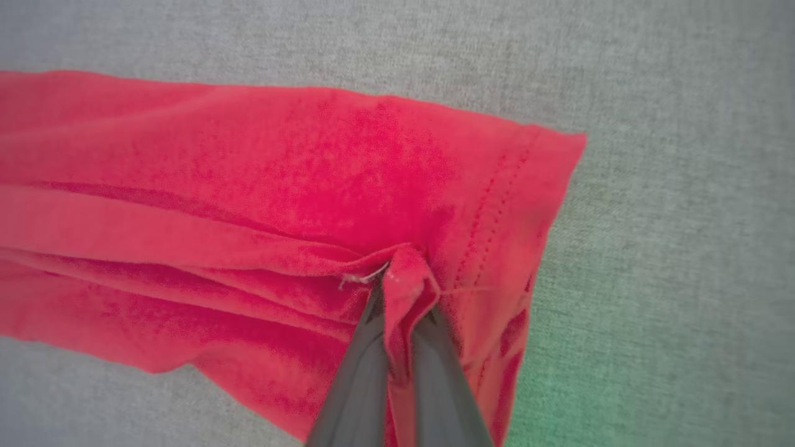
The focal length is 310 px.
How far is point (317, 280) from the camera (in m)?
0.100
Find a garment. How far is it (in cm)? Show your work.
Pixel: (310, 187)
Edges: (271, 422), (294, 88)
Size in pixels = √((294 - 271)² + (422 - 88)²) = 335 px
Actual size ≈ 11.8 cm
Depth = focal length × actual size / size in pixels = 310 × 11.8 / 335 = 10.9 cm
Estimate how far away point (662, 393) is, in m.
0.089
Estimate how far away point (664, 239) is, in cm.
9.3
